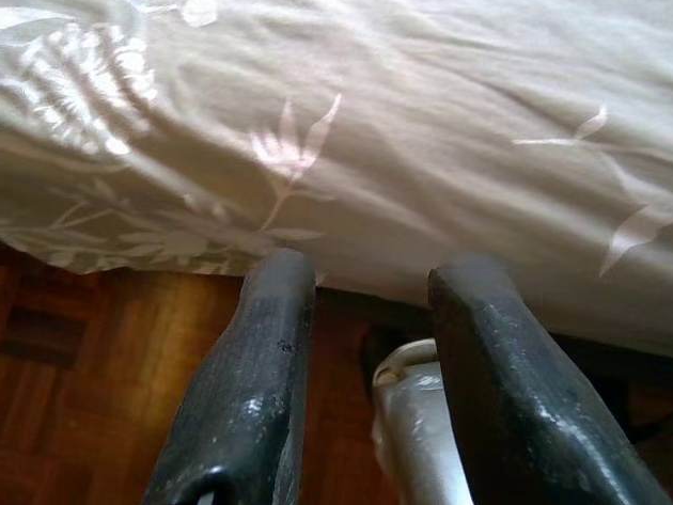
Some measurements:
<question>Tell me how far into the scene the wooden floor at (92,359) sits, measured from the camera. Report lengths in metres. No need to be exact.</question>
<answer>0.71 metres.</answer>
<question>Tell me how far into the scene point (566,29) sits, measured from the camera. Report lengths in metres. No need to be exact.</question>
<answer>0.24 metres.</answer>
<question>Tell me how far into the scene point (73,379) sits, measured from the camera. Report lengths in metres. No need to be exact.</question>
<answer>0.71 metres.</answer>
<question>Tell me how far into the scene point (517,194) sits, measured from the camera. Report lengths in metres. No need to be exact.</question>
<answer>0.24 metres.</answer>
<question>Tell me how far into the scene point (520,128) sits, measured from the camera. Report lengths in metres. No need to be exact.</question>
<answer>0.24 metres.</answer>
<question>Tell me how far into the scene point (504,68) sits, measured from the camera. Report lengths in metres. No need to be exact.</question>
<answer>0.24 metres.</answer>
